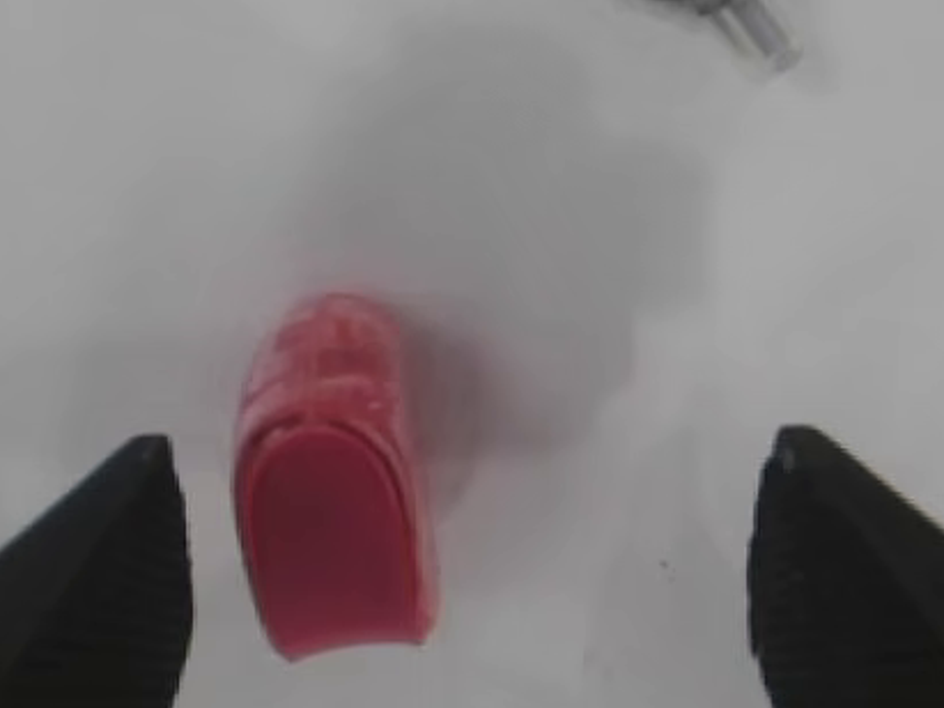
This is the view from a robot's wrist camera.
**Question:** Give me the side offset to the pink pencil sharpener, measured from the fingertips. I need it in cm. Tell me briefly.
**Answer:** 1.4cm left to line up with the pink pencil sharpener.

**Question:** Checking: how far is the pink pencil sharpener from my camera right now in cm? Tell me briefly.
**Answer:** It's roughly 11.7cm from the lens.

